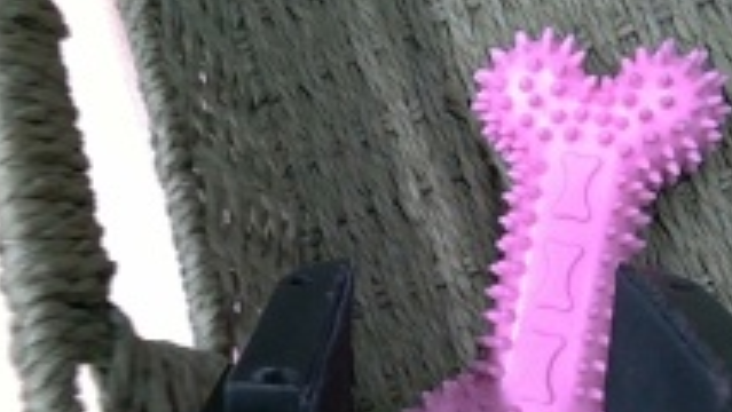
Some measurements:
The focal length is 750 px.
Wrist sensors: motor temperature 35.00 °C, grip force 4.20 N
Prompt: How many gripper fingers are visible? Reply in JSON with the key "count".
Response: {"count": 2}

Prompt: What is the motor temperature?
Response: 35.00 °C

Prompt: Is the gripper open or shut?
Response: open

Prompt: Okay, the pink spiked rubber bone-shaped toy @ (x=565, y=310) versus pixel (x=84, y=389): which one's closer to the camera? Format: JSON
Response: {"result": "pixel (x=84, y=389)"}

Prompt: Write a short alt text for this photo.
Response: A pink spiky bone-shaped toy lies on a grey woven surface near a black gripper.

